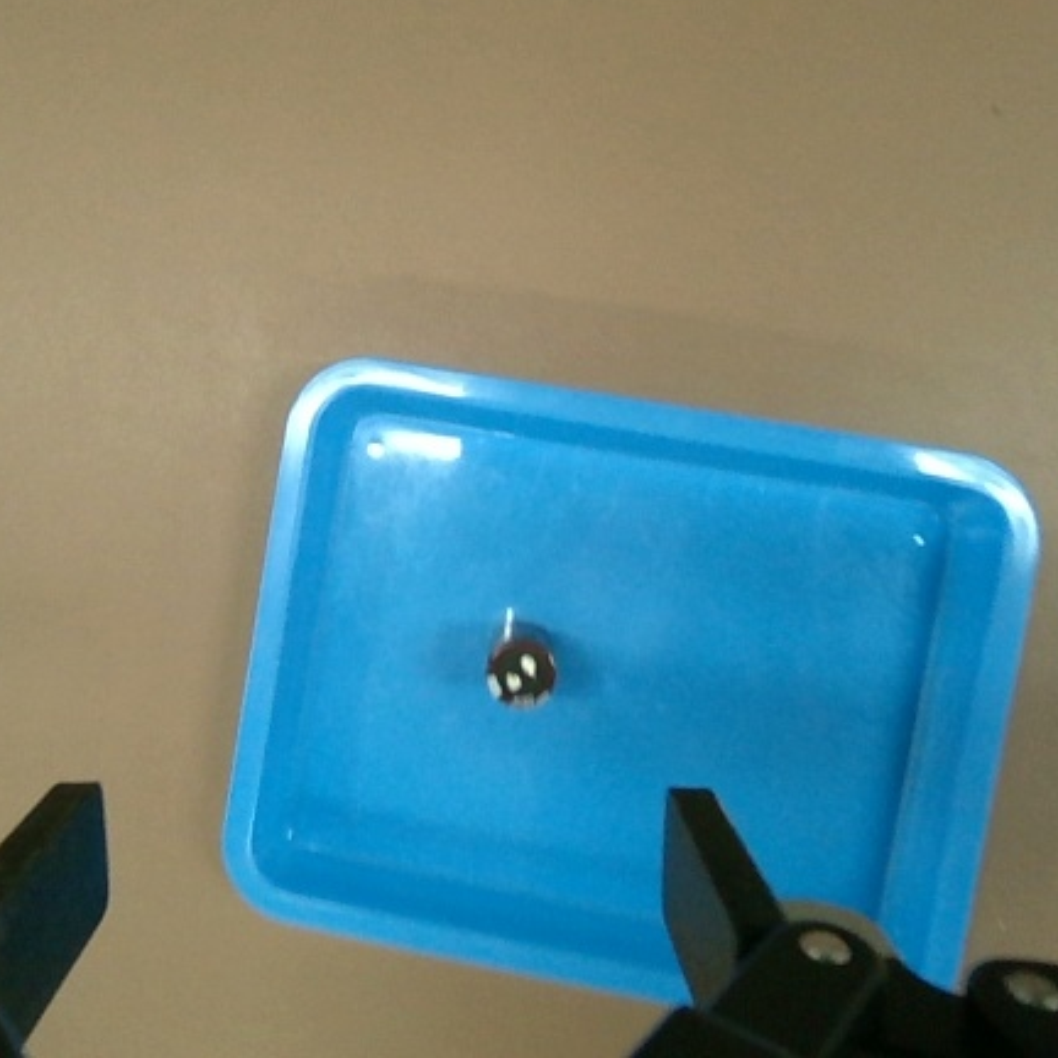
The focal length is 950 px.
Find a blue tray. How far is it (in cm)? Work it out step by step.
Pixel: (782, 611)
Endpoints: (255, 635), (997, 757)
Apparent size = √((997 - 255)² + (757 - 635)²) = 752 px
True size ≈ 33.2 cm
Depth = focal length · true size / apparent size = 950 · 33.2 / 752 = 41.9 cm
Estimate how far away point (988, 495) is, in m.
0.40
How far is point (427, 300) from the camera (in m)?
0.45
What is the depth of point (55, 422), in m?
0.47
